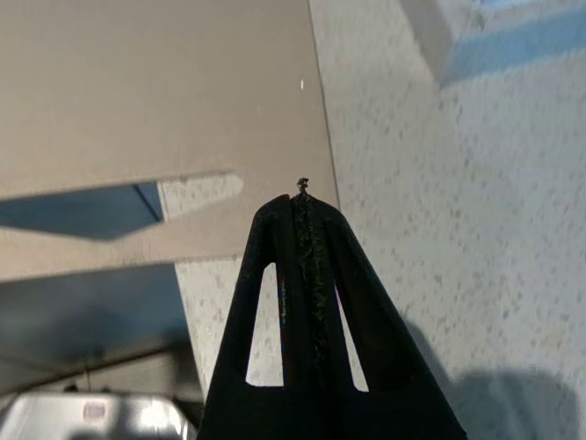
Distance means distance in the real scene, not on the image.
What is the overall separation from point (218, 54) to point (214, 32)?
1.6cm

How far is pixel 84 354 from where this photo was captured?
35.65 inches

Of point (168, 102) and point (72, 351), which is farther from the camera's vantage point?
point (72, 351)

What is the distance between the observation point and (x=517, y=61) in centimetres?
32.4

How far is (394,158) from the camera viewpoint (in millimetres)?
313

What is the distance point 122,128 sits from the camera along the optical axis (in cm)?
32.3

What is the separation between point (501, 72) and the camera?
1.077 ft

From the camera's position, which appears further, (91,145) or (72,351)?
(72,351)

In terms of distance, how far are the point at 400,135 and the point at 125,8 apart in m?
0.186

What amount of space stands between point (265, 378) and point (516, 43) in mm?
213

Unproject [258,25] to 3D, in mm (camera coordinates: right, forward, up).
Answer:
(-21, 343, 116)

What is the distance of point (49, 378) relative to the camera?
3.300 ft

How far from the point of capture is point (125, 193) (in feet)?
1.037

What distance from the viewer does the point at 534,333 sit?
0.920 ft

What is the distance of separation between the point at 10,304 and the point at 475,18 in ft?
1.709

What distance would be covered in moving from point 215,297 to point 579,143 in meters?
0.205

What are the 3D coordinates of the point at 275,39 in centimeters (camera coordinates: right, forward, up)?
(-1.1, 34.0, 10.6)

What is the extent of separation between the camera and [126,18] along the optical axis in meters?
0.349

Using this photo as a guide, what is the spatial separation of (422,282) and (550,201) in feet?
0.257

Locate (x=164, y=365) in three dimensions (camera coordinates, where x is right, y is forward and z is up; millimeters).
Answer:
(-249, 1077, -280)
